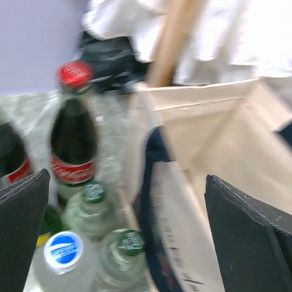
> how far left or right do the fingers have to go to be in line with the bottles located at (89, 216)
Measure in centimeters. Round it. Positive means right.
-5
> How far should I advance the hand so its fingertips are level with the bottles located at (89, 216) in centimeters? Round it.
6
